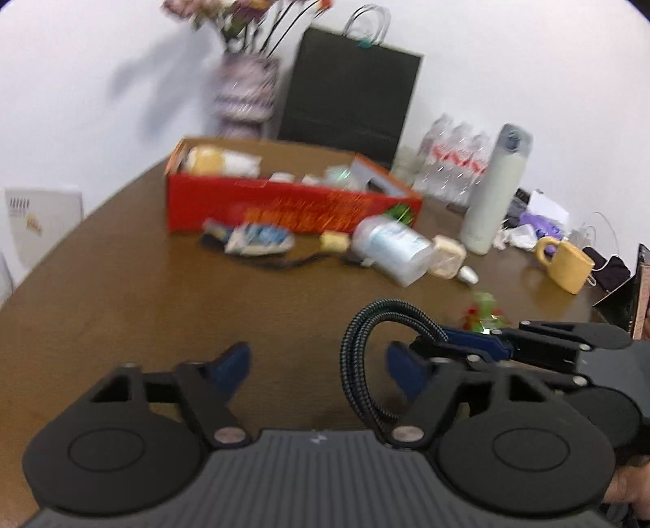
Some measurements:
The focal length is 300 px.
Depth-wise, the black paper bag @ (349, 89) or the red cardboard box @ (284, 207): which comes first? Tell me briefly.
The red cardboard box is closer.
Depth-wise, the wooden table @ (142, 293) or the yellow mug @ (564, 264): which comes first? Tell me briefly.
The wooden table is closer.
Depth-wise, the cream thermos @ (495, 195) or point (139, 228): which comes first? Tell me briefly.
Point (139, 228) is closer.
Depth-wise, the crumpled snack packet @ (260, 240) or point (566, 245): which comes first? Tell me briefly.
The crumpled snack packet @ (260, 240) is closer.
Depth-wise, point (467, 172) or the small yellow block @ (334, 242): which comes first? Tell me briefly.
The small yellow block @ (334, 242) is closer.
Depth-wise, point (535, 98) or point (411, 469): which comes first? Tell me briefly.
Point (411, 469) is closer.
